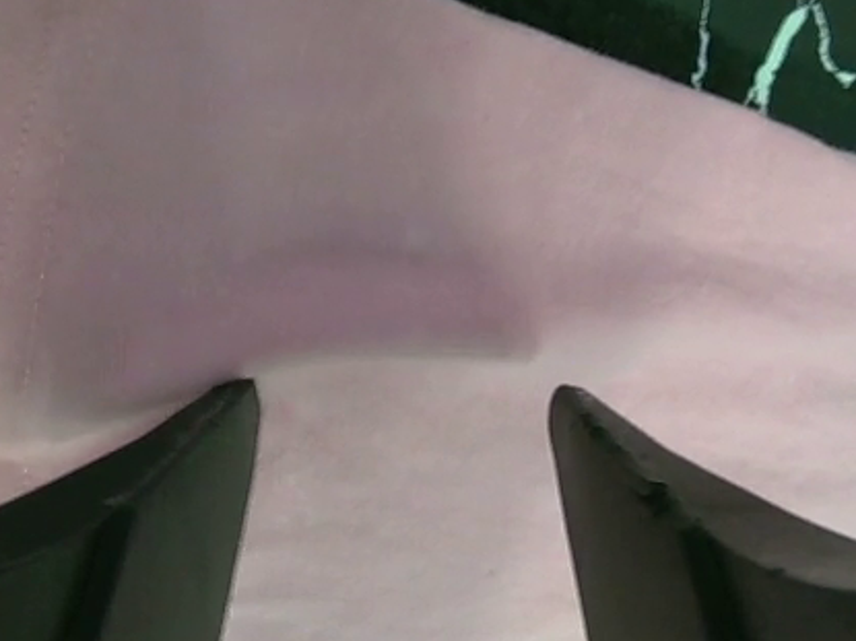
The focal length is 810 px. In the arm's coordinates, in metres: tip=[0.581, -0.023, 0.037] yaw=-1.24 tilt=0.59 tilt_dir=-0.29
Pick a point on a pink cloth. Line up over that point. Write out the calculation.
Pink cloth: at (211, 153)
Where the gripper would land: (383, 371)
Gap right in the picture: about -0.030 m
Gap up in the picture: about 0.046 m
Picture right, in the arm's axes = (cos(yaw), sin(yaw)) = (cos(-1.24), sin(-1.24)) = (0.325, -0.946)
Picture up, in the arm's axes = (-sin(yaw), cos(yaw)) = (0.946, 0.325)
Move = gap right * picture right + gap up * picture up = -0.030 * (0.325, -0.946) + 0.046 * (0.946, 0.325) = (0.034, 0.043) m
New position = tip + move = (0.581, -0.023) + (0.034, 0.043) = (0.615, 0.020) m
Distance to move = sqrt(0.034^2 + 0.043^2) = 0.055 m
Lined up to begin with (within 0.02 m)? 0.055 >= 0.02, so no
